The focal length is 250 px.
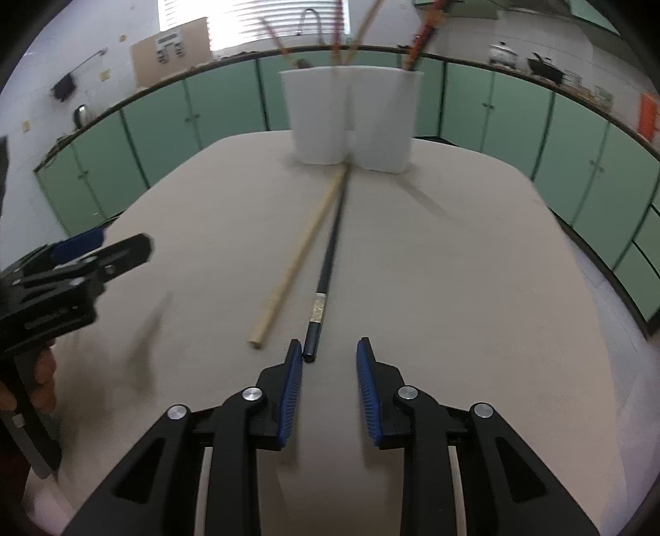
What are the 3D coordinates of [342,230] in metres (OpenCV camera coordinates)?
(0.010, -0.039, 0.196)

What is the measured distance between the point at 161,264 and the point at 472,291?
9.63 inches

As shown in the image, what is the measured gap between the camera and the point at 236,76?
1024 millimetres

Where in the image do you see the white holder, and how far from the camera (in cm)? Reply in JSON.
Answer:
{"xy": [382, 120], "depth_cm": 21.7}

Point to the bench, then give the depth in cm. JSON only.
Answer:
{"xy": [454, 268], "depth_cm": 16.2}

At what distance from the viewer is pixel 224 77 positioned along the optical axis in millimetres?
1004

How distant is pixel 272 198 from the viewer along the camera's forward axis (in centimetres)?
24.0

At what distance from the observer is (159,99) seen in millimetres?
928

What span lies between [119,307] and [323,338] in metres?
0.174

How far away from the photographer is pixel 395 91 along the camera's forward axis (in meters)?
0.187

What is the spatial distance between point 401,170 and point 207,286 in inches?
9.16

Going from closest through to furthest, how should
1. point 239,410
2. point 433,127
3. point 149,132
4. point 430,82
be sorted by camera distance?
point 239,410 < point 149,132 < point 430,82 < point 433,127

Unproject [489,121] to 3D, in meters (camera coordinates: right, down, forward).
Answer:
(1.073, -1.079, 1.202)

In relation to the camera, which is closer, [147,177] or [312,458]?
[312,458]

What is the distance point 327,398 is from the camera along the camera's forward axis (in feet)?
0.367

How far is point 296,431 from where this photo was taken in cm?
10.2

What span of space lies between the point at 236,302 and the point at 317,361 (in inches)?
2.63

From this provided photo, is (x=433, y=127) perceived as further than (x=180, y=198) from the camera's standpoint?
Yes

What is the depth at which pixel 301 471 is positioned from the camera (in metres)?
0.088
